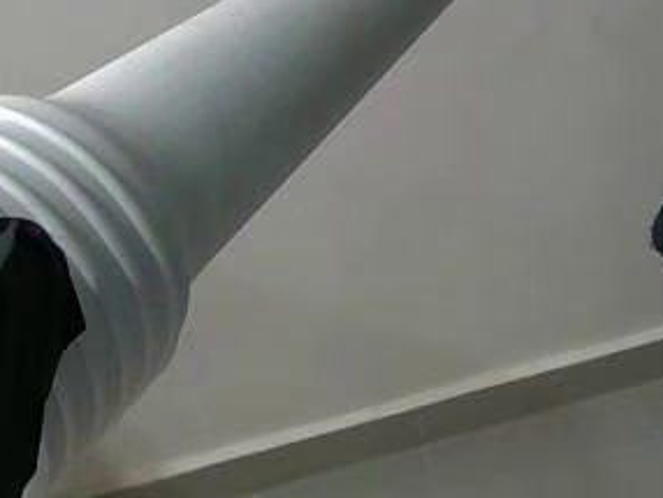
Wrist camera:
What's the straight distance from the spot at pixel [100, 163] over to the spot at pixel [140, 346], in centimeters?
It comes to 2.1 centimeters.

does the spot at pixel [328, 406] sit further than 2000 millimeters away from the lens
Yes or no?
No

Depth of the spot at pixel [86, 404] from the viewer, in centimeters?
Close to 9.9 centimeters.

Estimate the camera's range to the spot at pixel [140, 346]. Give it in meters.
Its depth is about 0.105 meters.

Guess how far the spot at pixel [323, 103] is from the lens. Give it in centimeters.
Roughly 16.2 centimeters from the viewpoint.

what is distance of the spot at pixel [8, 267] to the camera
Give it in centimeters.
Depth: 8.2 centimeters.

